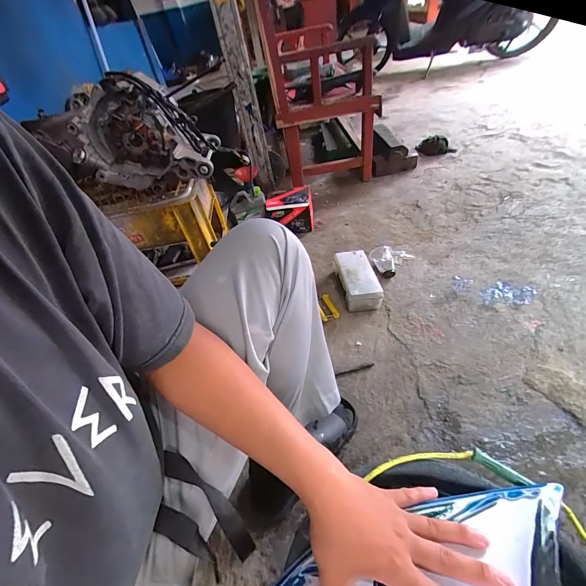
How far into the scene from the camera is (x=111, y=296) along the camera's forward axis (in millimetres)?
247

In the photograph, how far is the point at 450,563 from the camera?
300 millimetres

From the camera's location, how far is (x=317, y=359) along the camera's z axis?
0.534 m

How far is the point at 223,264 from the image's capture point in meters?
0.398

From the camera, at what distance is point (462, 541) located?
0.319m

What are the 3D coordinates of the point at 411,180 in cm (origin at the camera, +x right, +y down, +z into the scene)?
(57.9, -55.8, 149.1)

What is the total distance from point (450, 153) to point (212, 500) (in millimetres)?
1940

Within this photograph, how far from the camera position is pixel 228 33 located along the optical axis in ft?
3.020

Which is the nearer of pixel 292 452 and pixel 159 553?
pixel 292 452

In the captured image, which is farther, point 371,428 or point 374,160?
point 374,160

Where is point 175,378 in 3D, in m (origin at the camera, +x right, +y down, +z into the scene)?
(-0.129, 0.093, 0.333)

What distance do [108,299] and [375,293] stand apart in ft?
2.358

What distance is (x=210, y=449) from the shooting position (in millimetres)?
388

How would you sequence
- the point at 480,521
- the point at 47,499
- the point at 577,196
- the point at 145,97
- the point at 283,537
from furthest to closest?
the point at 577,196 > the point at 145,97 > the point at 283,537 > the point at 480,521 > the point at 47,499

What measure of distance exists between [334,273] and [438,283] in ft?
1.055

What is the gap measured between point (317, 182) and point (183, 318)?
1330 mm

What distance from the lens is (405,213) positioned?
123.3 centimetres

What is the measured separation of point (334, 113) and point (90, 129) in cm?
96.8

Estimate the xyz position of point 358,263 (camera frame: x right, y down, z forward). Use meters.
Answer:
(0.200, -0.094, 0.948)

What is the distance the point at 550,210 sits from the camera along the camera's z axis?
117.2cm

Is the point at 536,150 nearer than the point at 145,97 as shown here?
No

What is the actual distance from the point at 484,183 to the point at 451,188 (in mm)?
153

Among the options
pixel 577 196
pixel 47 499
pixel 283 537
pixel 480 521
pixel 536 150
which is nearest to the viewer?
pixel 47 499
